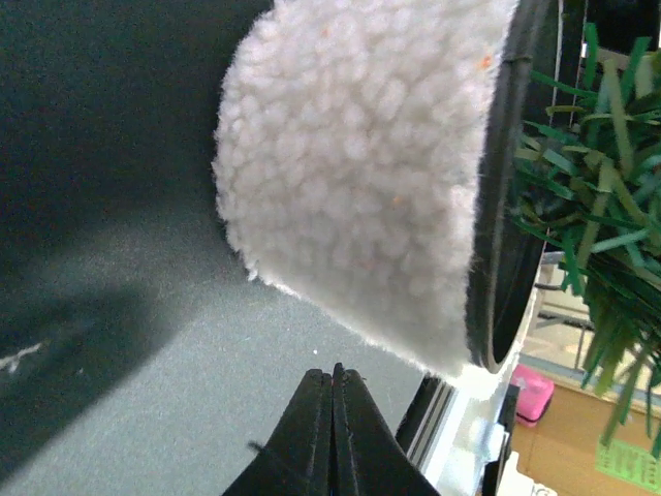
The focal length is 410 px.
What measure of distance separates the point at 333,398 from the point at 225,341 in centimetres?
4.7

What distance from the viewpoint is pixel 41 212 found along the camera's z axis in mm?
69

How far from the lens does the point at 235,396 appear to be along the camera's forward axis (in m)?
0.124

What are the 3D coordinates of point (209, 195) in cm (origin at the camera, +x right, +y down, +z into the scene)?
(-3.0, -1.3, 9.9)

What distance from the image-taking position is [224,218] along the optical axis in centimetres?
10.2

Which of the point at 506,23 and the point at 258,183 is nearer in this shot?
the point at 506,23

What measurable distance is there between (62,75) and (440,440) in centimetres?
41.0

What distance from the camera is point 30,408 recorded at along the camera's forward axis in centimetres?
7.4

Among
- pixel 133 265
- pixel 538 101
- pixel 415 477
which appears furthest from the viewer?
pixel 538 101

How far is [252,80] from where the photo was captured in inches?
3.43

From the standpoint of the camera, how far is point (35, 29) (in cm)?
6.3

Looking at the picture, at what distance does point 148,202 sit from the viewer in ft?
0.279

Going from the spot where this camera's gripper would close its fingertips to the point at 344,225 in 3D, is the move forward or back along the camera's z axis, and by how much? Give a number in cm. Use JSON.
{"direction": "back", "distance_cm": 1.9}

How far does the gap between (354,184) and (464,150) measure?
0.020 m

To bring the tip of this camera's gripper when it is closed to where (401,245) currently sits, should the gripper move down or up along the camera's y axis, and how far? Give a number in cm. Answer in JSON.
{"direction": "up", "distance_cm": 3.4}

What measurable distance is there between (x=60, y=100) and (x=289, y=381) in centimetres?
11.4

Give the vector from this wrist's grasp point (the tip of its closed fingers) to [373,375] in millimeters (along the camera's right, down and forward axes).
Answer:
(22, 35, 124)

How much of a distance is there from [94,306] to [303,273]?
0.042m

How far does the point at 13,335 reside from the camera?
0.069 meters

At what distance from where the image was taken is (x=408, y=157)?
0.067 m

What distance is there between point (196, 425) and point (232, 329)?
0.028 metres

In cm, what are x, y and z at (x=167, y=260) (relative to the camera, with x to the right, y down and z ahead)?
(-3.8, 0.2, 9.3)

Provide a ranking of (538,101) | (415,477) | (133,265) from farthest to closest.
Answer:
(538,101) → (133,265) → (415,477)

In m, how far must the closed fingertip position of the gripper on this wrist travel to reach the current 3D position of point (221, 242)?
0.047

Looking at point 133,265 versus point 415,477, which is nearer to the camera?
point 415,477

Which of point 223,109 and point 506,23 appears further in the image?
point 223,109

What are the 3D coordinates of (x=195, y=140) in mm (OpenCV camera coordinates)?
(-31, -25, 92)
